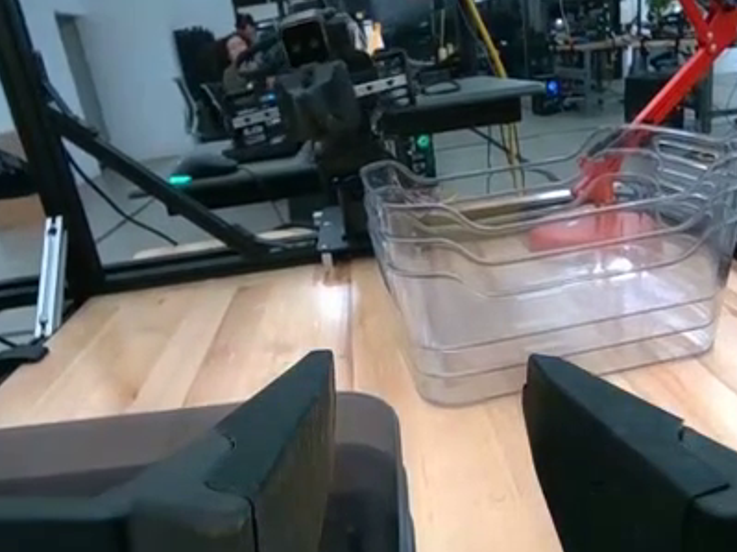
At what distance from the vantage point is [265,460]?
2.57 inches

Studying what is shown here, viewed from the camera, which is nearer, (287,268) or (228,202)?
(287,268)

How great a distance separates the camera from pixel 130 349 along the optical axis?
590 mm

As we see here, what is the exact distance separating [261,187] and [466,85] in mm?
442

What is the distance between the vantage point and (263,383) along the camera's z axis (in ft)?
1.625

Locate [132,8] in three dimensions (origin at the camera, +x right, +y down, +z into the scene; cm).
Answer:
(-176.5, -200.1, 447.2)

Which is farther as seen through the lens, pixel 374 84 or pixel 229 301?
pixel 229 301

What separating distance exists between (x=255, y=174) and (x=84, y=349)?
520mm

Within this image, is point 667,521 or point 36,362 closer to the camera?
point 667,521

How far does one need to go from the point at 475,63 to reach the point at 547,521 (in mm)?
1210

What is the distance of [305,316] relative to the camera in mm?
608

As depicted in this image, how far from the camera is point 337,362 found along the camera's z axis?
50.8cm

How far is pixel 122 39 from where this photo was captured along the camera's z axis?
4.552 m

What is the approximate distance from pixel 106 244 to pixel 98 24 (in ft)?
14.704

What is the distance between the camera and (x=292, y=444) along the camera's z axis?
2.81 inches

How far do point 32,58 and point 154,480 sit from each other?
0.755 metres

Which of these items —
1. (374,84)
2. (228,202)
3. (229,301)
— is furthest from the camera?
(228,202)

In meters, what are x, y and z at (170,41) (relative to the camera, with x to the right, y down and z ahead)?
(-1.504, -1.786, 4.563)

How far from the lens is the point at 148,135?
479.7cm

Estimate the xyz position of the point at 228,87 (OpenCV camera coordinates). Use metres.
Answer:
(-0.134, -0.180, 0.573)

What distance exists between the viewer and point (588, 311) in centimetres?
40.6

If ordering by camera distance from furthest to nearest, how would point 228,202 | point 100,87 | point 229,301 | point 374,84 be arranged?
1. point 100,87
2. point 228,202
3. point 229,301
4. point 374,84

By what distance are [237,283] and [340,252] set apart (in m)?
0.130
